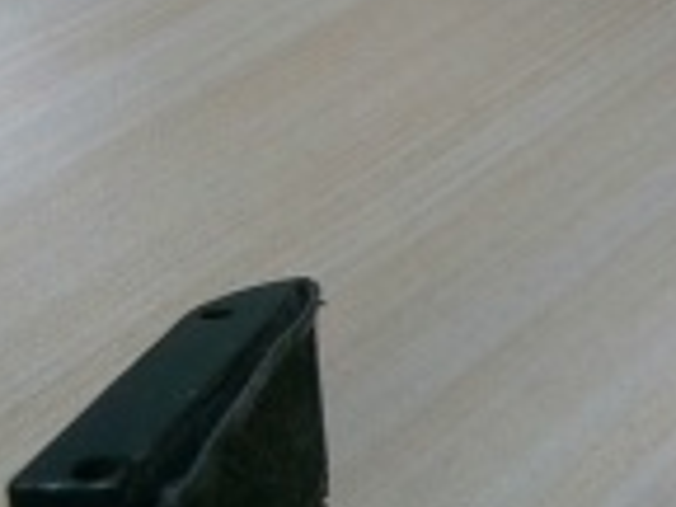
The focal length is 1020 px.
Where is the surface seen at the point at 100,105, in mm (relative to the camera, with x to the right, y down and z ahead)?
(-41, -27, 204)

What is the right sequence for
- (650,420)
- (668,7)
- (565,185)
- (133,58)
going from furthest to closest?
(133,58) → (668,7) → (565,185) → (650,420)

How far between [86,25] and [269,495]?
15.3 cm

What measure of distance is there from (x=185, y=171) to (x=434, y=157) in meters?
0.043

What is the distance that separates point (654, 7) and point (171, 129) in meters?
0.093

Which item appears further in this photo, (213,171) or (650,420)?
(213,171)

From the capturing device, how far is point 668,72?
7.04 inches

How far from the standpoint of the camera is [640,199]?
163 millimetres

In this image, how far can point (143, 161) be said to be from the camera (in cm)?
19.2

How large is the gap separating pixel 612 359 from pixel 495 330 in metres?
0.019

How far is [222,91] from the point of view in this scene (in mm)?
200

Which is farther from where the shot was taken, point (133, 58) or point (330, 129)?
point (133, 58)

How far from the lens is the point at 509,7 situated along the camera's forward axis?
19.8 centimetres

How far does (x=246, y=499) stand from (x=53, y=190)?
4.71 inches

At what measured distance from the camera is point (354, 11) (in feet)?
0.676

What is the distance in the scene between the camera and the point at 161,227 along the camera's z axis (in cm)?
18.2

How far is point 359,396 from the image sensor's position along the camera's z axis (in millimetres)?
153

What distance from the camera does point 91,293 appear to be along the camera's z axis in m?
0.176

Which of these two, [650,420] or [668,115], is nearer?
[650,420]

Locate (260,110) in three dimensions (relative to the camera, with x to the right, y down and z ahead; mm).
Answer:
(-13, -26, 195)

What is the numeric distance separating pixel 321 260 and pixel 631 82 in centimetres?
6.4

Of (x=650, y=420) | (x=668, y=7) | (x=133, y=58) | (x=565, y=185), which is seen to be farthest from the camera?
(x=133, y=58)

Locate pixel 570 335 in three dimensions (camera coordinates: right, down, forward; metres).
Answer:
(0.035, 0.012, 0.150)
